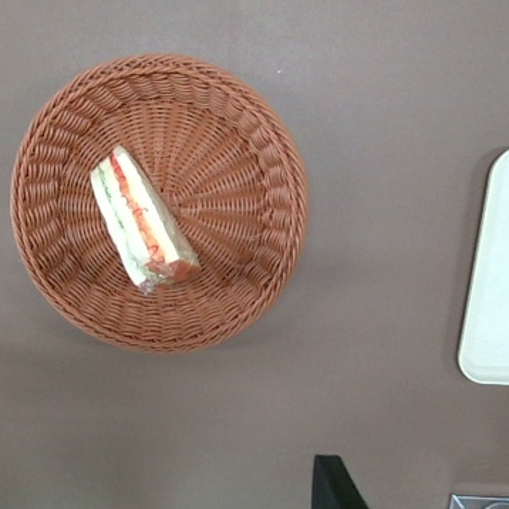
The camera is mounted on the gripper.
hmm, the basket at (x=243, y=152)... left of my hand or right?
Right
Still short of the basket after the jaws advance 8.9 inches straight ahead?
Yes
Is the basket higher or lower than the gripper's aim point in the wrist camera, and by what distance?
4.7 inches up
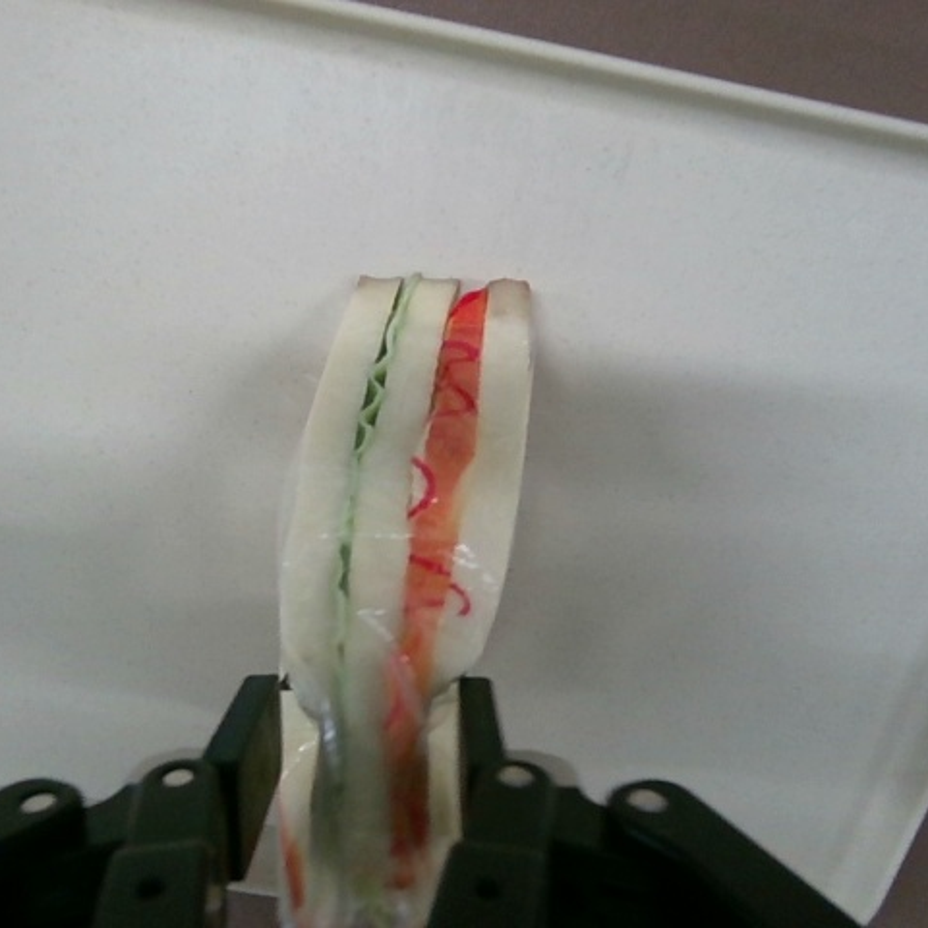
hmm, the tray at (x=57, y=387)... left of my hand or right?
Left
Still short of the tray at (x=57, y=387) after the jaws advance 1 inch straight ahead?
Yes
Is the tray at (x=57, y=387) higher or lower than the gripper's aim point in the wrist camera, and by what distance?
2.7 inches up
